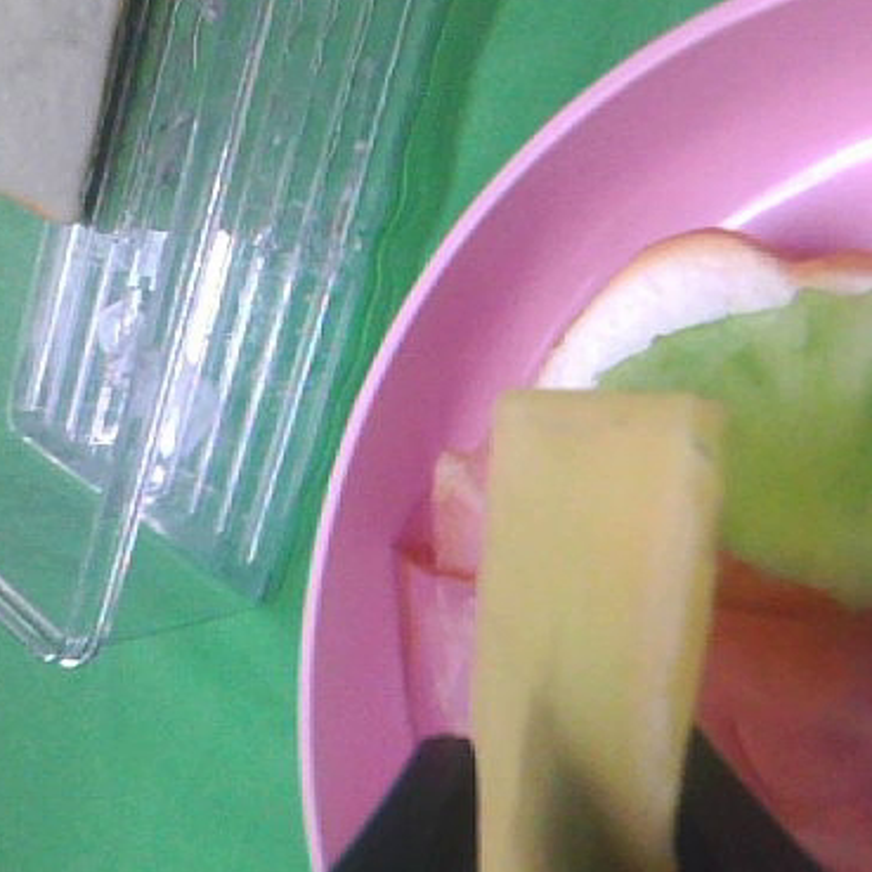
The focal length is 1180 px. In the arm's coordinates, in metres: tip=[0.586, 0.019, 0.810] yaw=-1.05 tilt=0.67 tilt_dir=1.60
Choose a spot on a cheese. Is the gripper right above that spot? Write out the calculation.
Cheese: at (606, 480)
Going straight down, the gripper lands at: (535, 813)
Offset right in the picture ≈ 0.010 m
Offset up in the picture ≈ 0.035 m
Picture right, in the arm's axes = (cos(yaw), sin(yaw)) = (cos(-1.05), sin(-1.05)) = (0.498, -0.867)
Picture up, in the arm's axes = (-sin(yaw), cos(yaw)) = (0.867, 0.498)
Move = offset right × picture right + offset up × picture up = 0.010 × (0.498, -0.867) + 0.035 × (0.867, 0.498) = (0.035, 0.009) m
Goal = tip + move = (0.586, 0.019) + (0.035, 0.009) = (0.621, 0.028) m
Length of the move = √(0.035² + 0.009²) = 0.036 m
Lined up (within 0.02 m)? 0.036 ≥ 0.02, so no
